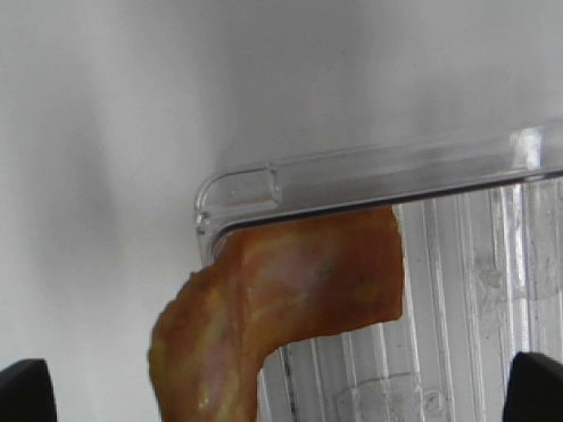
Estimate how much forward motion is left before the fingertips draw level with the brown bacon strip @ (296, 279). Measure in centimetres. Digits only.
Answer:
6.7
